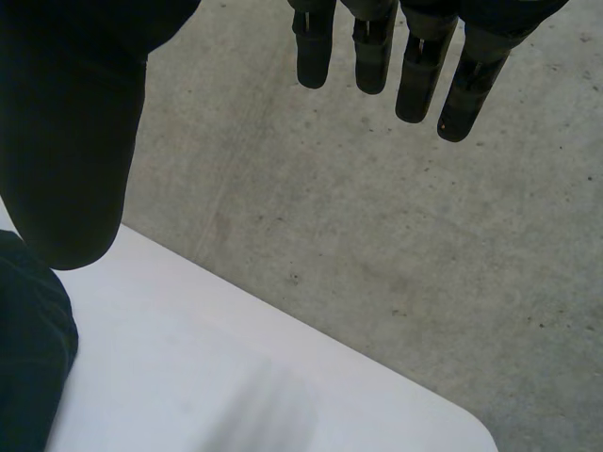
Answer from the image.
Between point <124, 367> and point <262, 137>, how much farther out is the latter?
From the viewpoint, point <262, 137> is farther than point <124, 367> by approximately 28 centimeters.
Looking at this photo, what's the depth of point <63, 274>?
The camera is separated from point <63, 274> by 55 centimeters.
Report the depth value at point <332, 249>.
The estimated depth of point <332, 249> from the camera is 71 centimeters.
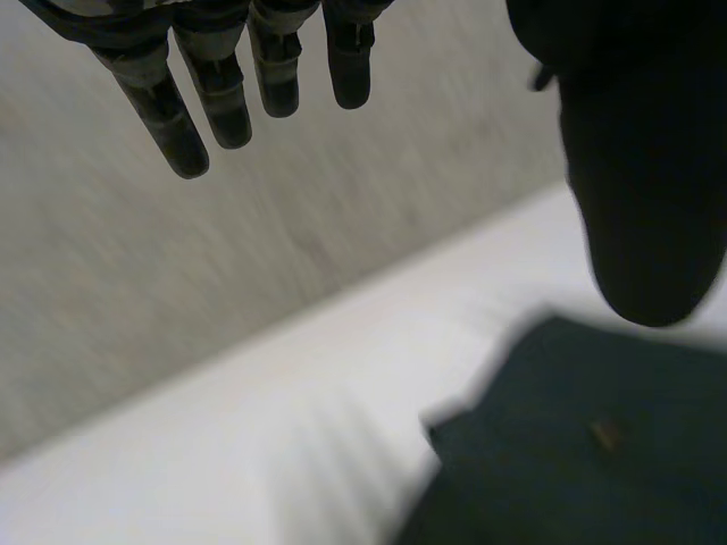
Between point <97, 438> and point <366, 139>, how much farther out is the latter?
From the viewpoint, point <366, 139> is farther than point <97, 438> by approximately 11 centimeters.
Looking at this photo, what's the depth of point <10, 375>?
The camera is separated from point <10, 375> by 59 centimeters.
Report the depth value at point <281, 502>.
The estimated depth of point <281, 502> from the camera is 37 centimeters.
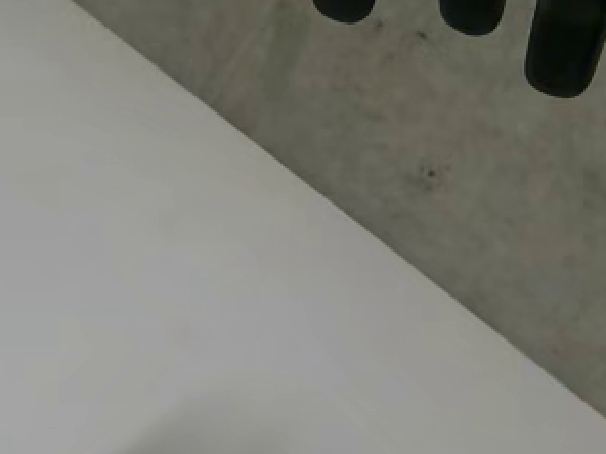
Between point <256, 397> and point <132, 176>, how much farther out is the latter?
From the viewpoint, point <132, 176> is farther than point <256, 397> by approximately 14 centimeters.
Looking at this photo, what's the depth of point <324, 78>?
The camera is separated from point <324, 78> by 75 centimeters.
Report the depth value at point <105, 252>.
The estimated depth of point <105, 252> from the camera is 46 centimeters.
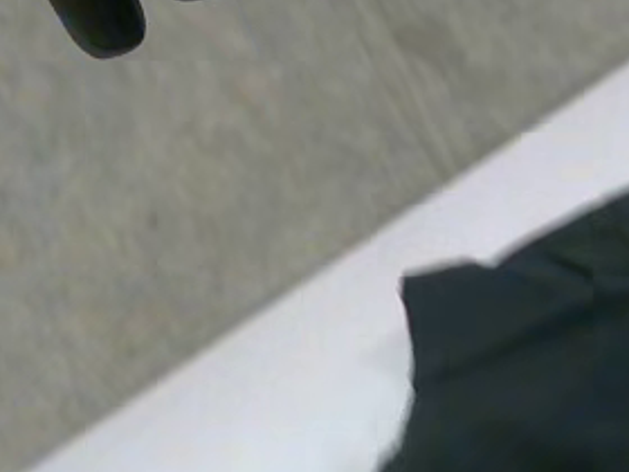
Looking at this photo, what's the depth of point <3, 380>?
The camera is separated from point <3, 380> by 65 centimeters.
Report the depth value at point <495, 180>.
The estimated depth of point <495, 180> from the camera is 64 centimeters.
